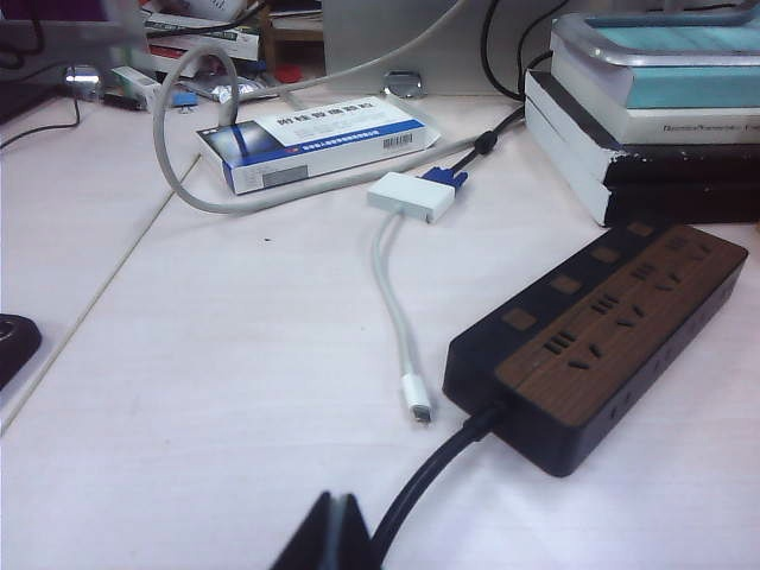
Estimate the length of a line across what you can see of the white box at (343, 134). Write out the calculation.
Real span ≈ 19.2 cm
Opposite edges: (213, 163), (417, 119)
Apparent span = √((417 - 213)² + (163 - 119)²) = 209 px
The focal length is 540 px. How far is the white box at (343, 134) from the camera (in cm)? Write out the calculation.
Distance = focal length × real span / apparent span = 540 × 19.2 / 209 = 49.6 cm
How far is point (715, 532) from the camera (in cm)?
21.5
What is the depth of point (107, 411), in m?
0.26
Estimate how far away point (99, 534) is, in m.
0.21
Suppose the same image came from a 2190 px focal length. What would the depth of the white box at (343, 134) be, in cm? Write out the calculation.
Distance = focal length × real span / apparent span = 2190 × 19.2 / 209 = 201.2 cm
